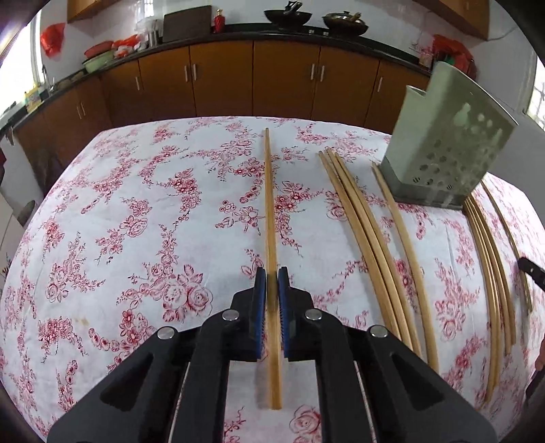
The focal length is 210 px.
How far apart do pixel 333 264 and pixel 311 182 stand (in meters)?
0.083

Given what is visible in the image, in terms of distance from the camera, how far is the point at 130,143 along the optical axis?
22.9cm

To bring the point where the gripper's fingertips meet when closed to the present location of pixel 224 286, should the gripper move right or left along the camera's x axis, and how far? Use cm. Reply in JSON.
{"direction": "left", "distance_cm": 2.9}

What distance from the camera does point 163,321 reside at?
105 millimetres

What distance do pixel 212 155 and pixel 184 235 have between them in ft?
0.329

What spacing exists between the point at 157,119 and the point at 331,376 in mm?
1604

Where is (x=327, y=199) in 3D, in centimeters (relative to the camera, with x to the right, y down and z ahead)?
(4.7, -1.9, 17.6)

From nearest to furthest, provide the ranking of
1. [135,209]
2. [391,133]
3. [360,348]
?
[360,348], [135,209], [391,133]

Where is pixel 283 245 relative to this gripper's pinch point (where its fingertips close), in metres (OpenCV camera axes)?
(0.008, -0.018, 0.014)

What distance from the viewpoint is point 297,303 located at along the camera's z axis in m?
0.080

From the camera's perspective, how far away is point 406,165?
0.155 meters

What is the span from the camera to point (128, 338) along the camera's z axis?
92 millimetres

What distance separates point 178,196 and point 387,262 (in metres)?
0.176

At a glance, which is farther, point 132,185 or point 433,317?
point 132,185

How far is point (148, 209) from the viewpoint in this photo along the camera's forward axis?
6.23 inches

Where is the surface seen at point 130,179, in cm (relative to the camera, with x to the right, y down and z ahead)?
(-15.0, -4.4, 18.3)

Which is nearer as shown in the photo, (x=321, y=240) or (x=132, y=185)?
(x=321, y=240)

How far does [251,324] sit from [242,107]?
4.427ft

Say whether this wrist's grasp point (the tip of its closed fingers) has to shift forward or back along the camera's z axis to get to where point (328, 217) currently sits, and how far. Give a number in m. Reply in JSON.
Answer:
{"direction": "forward", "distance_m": 0.032}

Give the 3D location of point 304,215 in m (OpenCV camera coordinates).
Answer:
(0.025, -0.005, 0.163)

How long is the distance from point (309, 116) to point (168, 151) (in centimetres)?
121.3

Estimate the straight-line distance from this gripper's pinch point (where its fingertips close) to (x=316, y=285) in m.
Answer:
0.030

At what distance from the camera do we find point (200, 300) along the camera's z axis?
0.116 metres

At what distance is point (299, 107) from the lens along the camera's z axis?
3.820ft

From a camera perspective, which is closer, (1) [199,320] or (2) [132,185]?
(1) [199,320]

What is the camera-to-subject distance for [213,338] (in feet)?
0.195

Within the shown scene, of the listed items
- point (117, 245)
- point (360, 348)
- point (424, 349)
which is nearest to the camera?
point (360, 348)
